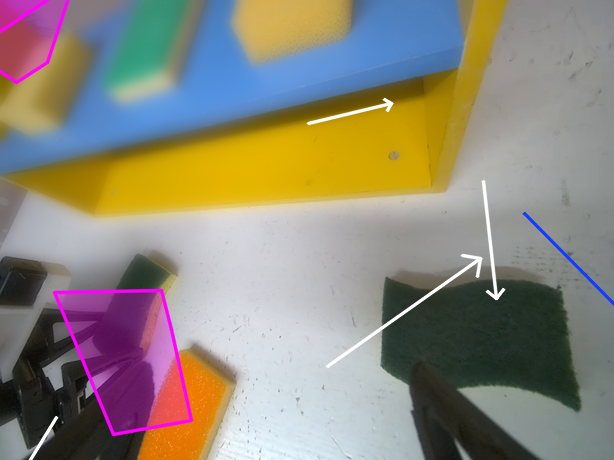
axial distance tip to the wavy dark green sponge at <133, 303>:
18.0 centimetres
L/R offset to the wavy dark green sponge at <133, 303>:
left 17.6 centimetres
